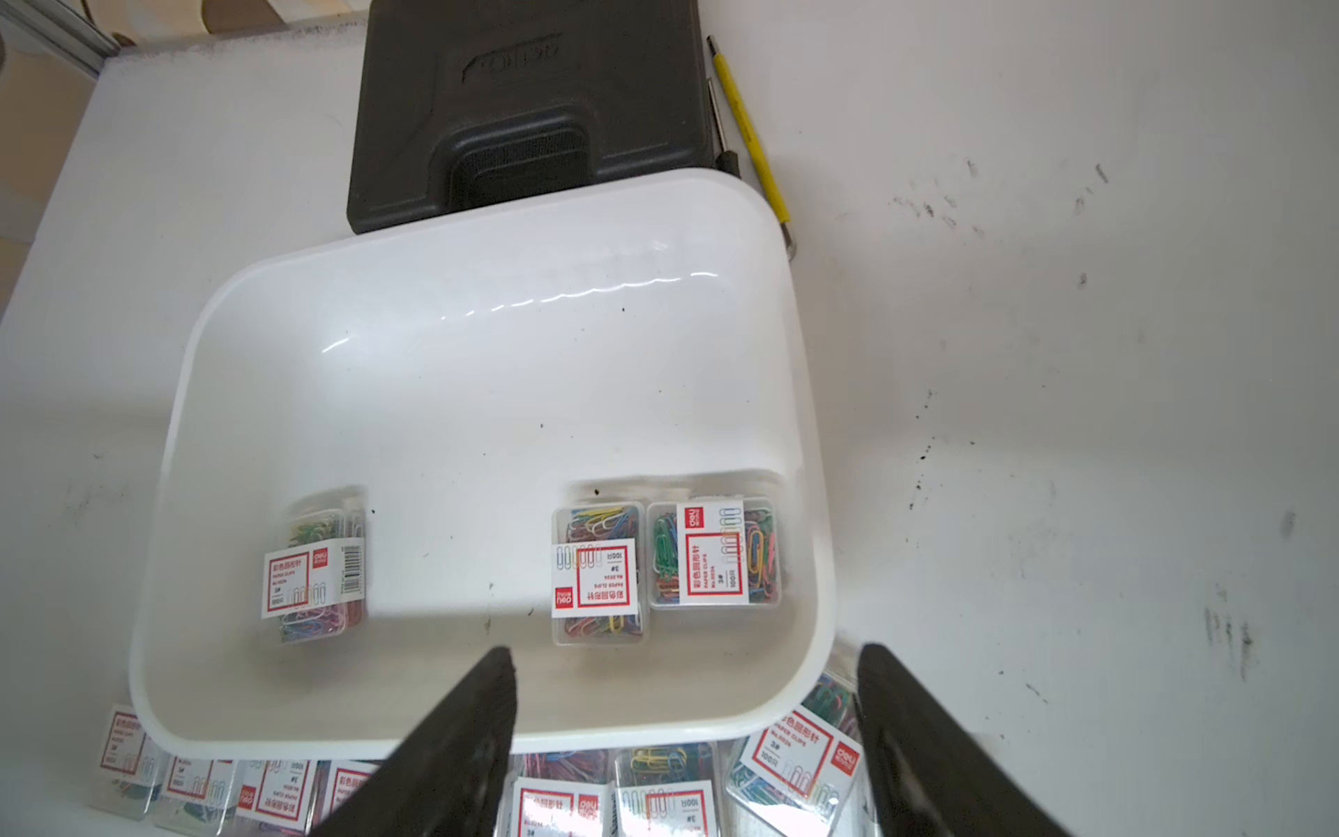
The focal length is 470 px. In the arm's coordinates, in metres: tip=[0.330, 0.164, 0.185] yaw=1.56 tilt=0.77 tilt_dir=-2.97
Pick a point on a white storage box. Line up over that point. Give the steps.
White storage box: pixel (465, 238)
Where the gripper would land: (732, 610)
Gap right in the image: about -0.145 m
Gap up in the image: about 0.187 m
Image right, in the arm's axes = (cos(yaw), sin(yaw)) = (cos(1.56), sin(1.56)) = (0.011, 1.000)
Image up, in the arm's axes = (-sin(yaw), cos(yaw)) = (-1.000, 0.011)
Move = gap right * image right + gap up * image up = -0.145 * (0.011, 1.000) + 0.187 * (-1.000, 0.011) = (-0.189, -0.143) m
Goal = tip + move = (0.330, 0.164) + (-0.189, -0.143) = (0.141, 0.021) m
Distance to move = sqrt((-0.189)^2 + (-0.143)^2) = 0.237 m
Lined up before the move (within 0.02 m)? 0.237 >= 0.02, so no
